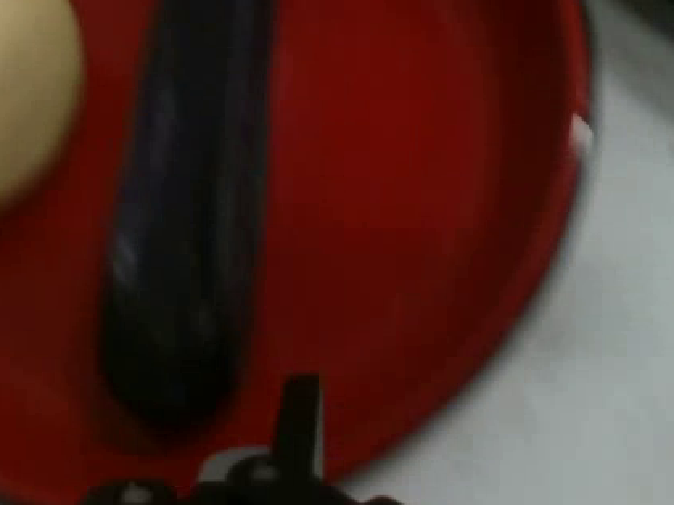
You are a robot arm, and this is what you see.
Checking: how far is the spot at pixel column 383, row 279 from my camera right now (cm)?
It's roughly 29.0 cm from the lens.
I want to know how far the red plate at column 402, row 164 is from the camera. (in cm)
About 29.8 cm.
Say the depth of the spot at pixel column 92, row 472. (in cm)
Its depth is about 27.4 cm.
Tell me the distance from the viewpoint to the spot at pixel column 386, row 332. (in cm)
The camera is 28.4 cm from the spot at pixel column 386, row 332.
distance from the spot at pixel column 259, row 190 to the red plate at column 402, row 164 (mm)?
45 mm
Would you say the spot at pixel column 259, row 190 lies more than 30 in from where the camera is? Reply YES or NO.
NO.
